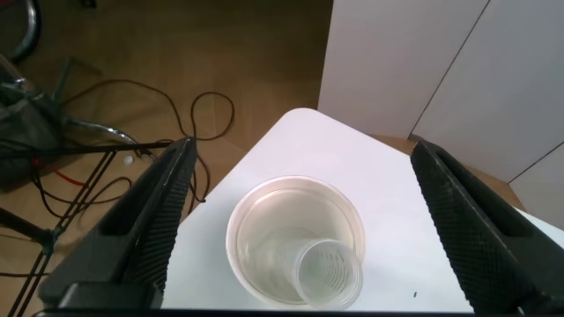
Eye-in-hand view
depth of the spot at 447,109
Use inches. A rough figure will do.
39 in
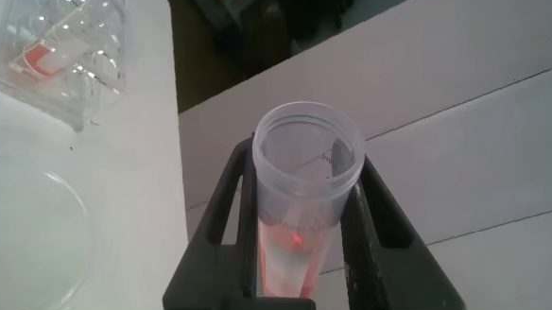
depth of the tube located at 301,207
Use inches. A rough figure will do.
4 in
